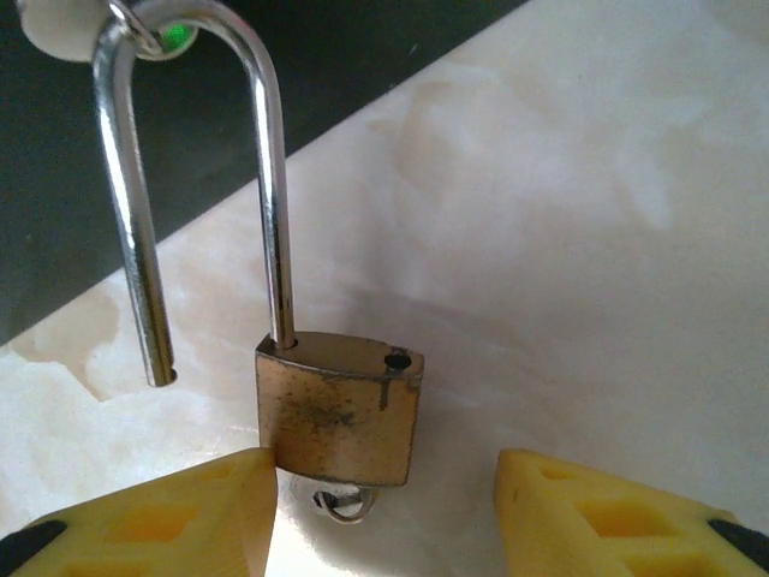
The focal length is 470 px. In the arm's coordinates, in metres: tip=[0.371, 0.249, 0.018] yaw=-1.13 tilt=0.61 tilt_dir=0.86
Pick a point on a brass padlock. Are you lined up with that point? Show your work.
Brass padlock: at (339, 410)
Where the gripper would land, going straight down: (387, 472)
Error right in the picture ≈ -0.006 m
Error up in the picture ≈ 0.014 m
Picture right, in the arm's axes = (cos(yaw), sin(yaw)) = (cos(-1.13), sin(-1.13)) = (0.427, -0.904)
Picture up, in the arm's axes = (-sin(yaw), cos(yaw)) = (0.904, 0.427)
Move = error right × picture right + error up × picture up = -0.006 × (0.427, -0.904) + 0.014 × (0.904, 0.427) = (0.010, 0.011) m
Target = tip + move = (0.371, 0.249) + (0.010, 0.011) = (0.381, 0.260) m
Length of the move = √(0.010² + 0.011²) = 0.015 m
Lined up (within 0.02 m)? 0.015 < 0.02, so yes
